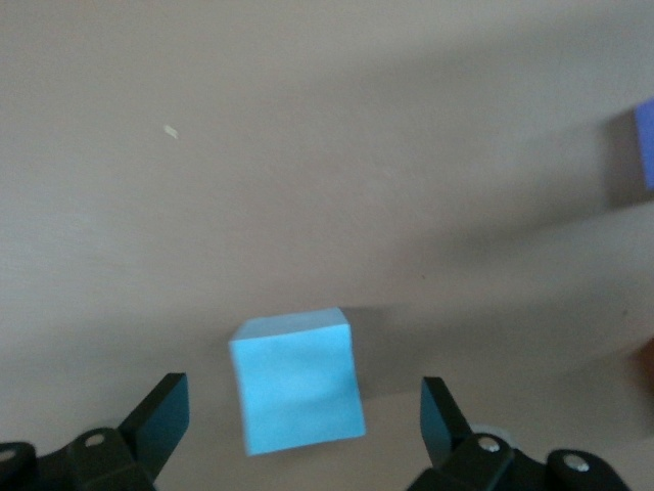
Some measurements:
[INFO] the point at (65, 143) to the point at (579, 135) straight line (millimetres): 335
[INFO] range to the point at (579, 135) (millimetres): 268
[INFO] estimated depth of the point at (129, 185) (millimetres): 245
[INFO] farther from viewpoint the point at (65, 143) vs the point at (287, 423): point at (65, 143)
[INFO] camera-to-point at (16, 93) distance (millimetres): 240
